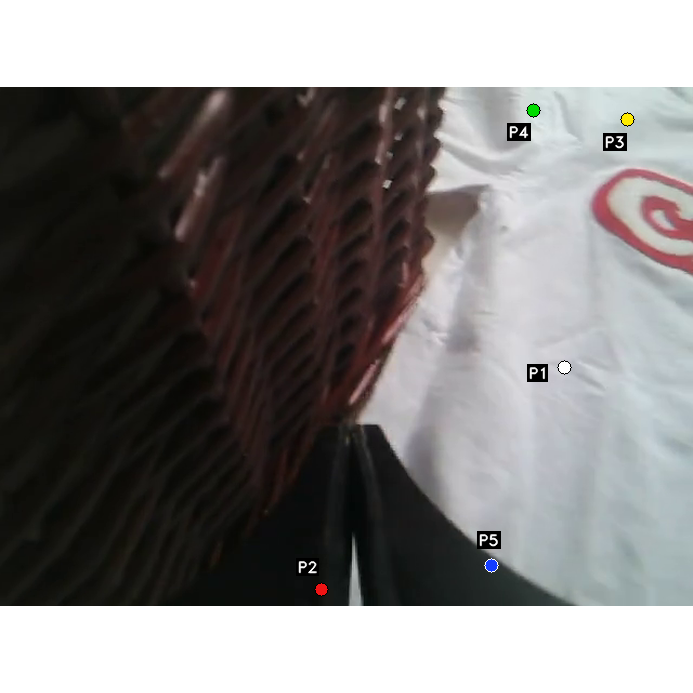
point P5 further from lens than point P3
no

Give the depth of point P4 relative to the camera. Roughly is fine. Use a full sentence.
Measured from the camera, point P4 is 40 centimetres away.

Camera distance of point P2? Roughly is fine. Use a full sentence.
The camera sees point P2 at a depth of 6 centimetres.

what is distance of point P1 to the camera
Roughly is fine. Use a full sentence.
Point P1 has a depth from the camera of 27 centimetres.

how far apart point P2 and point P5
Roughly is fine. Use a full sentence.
The segment joining point P2 and point P5 has a length of 2 centimetres.

